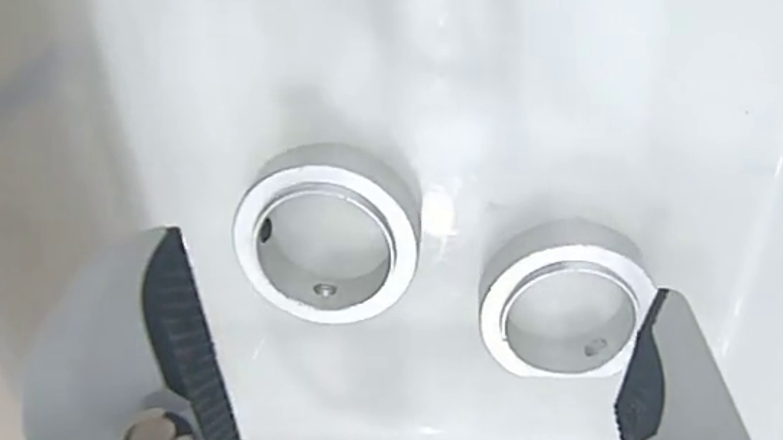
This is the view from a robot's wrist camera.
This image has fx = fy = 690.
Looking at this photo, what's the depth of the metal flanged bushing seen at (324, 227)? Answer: about 19.5 cm
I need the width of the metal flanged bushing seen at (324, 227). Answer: about 5.0 cm
